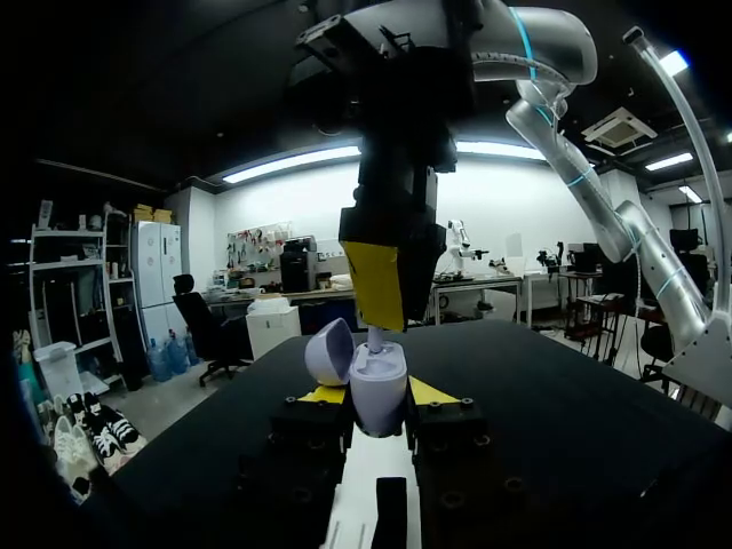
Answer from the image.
| the small earbud @ [374, 339] z-depth | 0.4 ft |
| the surface at [328, 124] z-depth | 0.4 ft |
| the surface at [328, 219] z-depth | 10.3 ft |
| the surface at [301, 297] z-depth | 8.6 ft |
| the surface at [463, 196] z-depth | 10.1 ft |
| the surface at [315, 168] z-depth | 10.3 ft |
| the surface at [464, 142] depth value | 8.2 ft |
| distance from the surface at [328, 219] to the small earbud @ [374, 339] | 10.7 ft |
